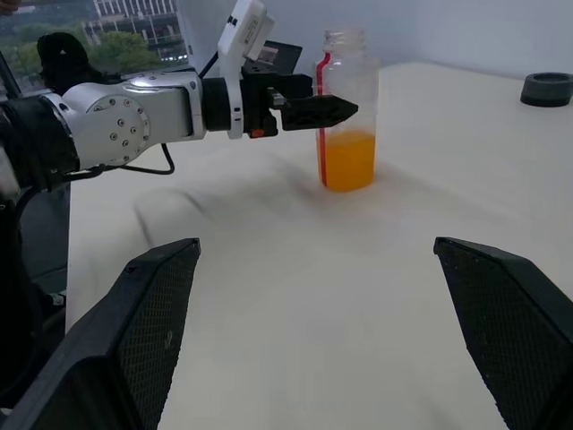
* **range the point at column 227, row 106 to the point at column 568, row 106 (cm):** 50
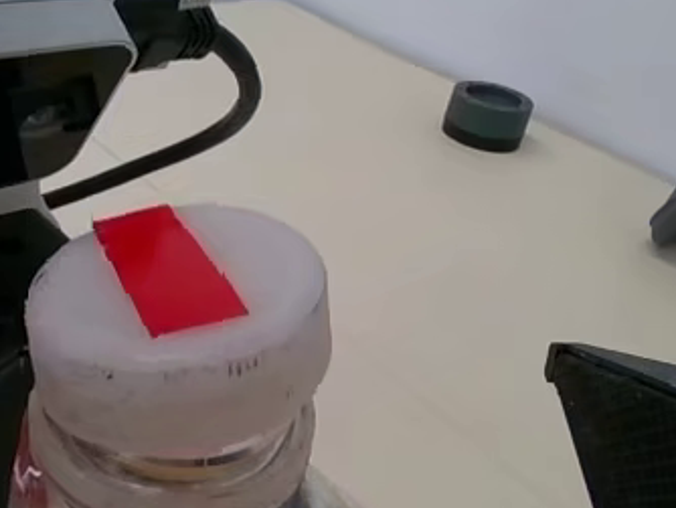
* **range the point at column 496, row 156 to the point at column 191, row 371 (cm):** 57
